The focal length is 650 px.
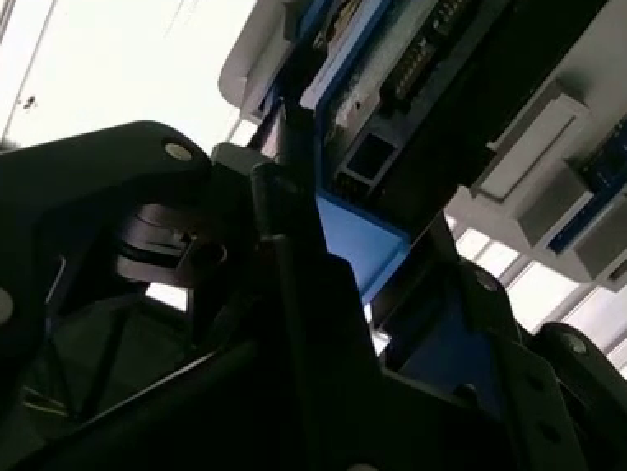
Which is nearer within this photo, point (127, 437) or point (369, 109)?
point (127, 437)

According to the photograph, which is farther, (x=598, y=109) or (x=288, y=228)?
(x=598, y=109)

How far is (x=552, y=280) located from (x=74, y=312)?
282 millimetres

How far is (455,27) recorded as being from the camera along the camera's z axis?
0.117m

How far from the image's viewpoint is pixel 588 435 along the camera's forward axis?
108 mm

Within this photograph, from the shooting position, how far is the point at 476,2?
0.372 feet

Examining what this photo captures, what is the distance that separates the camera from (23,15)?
0.832 feet

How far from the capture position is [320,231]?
0.353 ft

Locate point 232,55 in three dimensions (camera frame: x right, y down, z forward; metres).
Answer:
(-0.032, -0.073, 0.259)

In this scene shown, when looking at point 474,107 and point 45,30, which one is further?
point 45,30

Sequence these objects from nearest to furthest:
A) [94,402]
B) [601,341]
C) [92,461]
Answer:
[92,461] < [601,341] < [94,402]

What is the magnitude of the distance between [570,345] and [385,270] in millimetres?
37

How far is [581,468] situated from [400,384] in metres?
0.025

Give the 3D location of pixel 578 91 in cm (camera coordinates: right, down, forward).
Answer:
(10.8, -5.9, 26.5)

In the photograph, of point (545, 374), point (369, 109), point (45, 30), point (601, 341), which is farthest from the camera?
point (601, 341)

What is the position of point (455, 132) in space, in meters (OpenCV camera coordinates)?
(0.027, -0.019, 0.123)

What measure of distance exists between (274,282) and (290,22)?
0.568 ft

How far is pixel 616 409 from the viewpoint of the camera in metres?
0.110

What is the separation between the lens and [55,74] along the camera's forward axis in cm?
26.9

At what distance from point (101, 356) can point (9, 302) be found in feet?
4.556

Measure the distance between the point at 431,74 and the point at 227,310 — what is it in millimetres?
58

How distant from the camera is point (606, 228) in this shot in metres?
0.299

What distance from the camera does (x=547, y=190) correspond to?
0.945 feet
